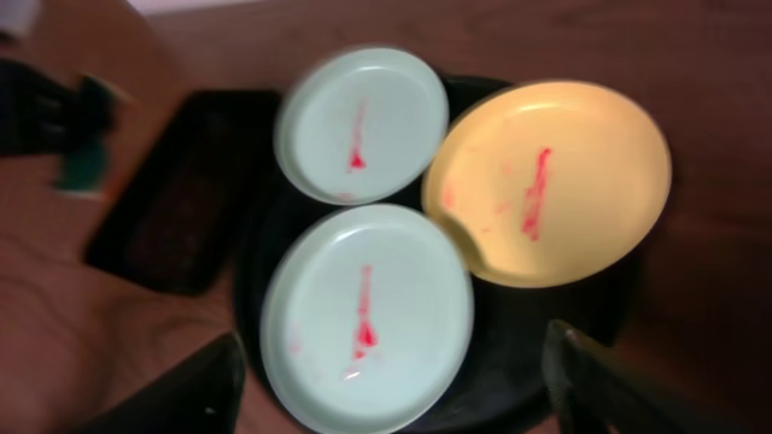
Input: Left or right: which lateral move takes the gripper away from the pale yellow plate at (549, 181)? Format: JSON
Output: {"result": "left"}
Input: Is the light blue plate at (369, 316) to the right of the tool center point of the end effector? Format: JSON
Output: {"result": false}
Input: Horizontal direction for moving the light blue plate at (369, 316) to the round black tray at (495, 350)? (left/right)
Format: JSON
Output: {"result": "right"}
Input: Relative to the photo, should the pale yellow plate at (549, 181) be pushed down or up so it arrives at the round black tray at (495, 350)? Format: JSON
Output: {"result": "down"}
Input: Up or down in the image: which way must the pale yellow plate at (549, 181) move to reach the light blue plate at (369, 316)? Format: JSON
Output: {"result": "down"}
